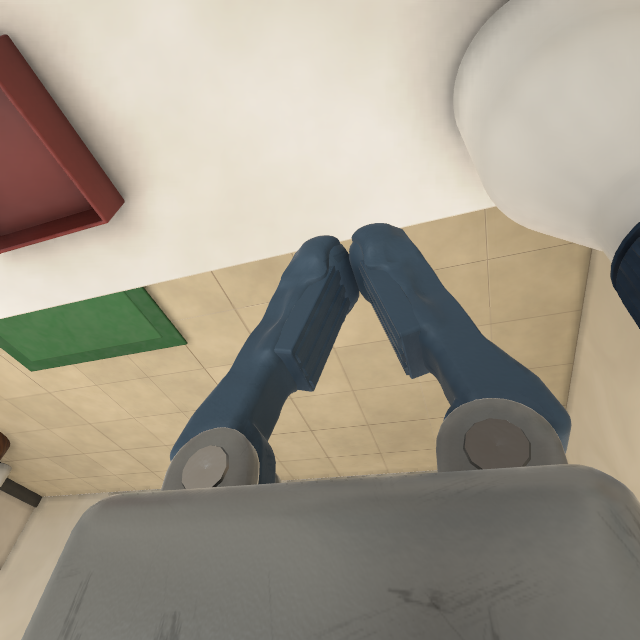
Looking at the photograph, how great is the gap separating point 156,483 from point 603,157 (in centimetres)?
314.2

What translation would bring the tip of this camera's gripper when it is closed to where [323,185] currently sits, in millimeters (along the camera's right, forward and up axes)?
(-8, 139, 67)

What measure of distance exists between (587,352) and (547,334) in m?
0.138

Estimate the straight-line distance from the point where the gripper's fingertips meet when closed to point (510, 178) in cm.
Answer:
7.6

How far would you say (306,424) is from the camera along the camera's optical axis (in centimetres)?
209.6

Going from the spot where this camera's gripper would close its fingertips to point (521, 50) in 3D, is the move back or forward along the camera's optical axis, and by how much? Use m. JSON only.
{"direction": "forward", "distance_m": 0.028}

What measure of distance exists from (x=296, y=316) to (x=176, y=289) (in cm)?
149.5

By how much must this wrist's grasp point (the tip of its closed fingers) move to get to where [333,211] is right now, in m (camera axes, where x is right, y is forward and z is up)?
(-0.001, 0.151, 0.054)

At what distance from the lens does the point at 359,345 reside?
1.638 metres

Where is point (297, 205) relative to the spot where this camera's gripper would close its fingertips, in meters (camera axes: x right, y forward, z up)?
(-0.025, 0.150, 0.058)

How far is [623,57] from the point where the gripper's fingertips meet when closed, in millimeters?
101

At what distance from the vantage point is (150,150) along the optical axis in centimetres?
25.2

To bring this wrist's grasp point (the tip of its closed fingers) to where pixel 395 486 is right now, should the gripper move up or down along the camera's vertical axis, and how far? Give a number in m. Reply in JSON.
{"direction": "down", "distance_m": 0.038}

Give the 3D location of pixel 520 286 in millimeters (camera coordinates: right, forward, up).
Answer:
(671, 1369, 112)

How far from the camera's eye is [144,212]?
284 millimetres

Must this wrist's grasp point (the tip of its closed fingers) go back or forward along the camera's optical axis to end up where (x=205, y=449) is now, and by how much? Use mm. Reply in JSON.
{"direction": "back", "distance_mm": 44}

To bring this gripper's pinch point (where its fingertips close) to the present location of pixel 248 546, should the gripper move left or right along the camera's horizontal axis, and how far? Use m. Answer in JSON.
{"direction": "left", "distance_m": 0.019}

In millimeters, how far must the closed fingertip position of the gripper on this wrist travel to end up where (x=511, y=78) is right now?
94

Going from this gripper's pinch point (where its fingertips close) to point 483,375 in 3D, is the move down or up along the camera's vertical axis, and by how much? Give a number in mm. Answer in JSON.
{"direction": "down", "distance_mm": 28}

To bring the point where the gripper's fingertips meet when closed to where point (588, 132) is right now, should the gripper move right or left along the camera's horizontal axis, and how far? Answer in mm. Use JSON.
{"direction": "right", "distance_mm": 70}
